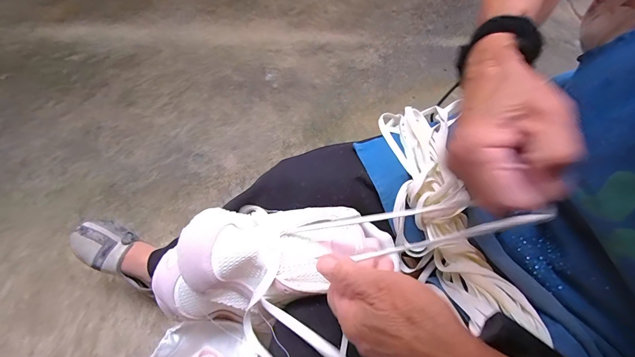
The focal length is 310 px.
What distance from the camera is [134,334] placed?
0.617 metres

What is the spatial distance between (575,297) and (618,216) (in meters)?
0.088

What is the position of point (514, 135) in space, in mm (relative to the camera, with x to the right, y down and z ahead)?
(119, -26, 188)

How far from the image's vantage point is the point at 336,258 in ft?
0.758

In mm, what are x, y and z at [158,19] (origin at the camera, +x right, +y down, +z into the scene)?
(-611, -613, 1196)

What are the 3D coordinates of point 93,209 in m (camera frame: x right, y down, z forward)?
(-0.562, 0.078, 0.781)

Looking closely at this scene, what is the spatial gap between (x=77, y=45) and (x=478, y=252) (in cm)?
143.8

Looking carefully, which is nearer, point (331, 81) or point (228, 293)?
point (228, 293)

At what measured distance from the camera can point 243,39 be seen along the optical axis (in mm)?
1114

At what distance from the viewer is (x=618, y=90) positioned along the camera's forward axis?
0.204 m

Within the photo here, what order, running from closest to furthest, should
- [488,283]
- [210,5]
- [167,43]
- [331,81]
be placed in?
[488,283] < [331,81] < [167,43] < [210,5]

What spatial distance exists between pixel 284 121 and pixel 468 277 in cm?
69.6

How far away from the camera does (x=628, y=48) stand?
8.08 inches

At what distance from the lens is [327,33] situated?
1.100 metres

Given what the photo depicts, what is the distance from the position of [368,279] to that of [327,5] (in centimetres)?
126.4

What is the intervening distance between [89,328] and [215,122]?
569 mm

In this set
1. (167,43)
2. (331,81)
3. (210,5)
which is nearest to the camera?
(331,81)

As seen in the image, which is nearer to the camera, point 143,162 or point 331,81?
point 143,162

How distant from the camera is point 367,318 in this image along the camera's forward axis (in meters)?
0.198

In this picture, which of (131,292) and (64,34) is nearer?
(131,292)

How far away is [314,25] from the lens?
113.3 cm

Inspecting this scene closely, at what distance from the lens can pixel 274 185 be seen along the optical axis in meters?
0.383

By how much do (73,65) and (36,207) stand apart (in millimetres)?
578
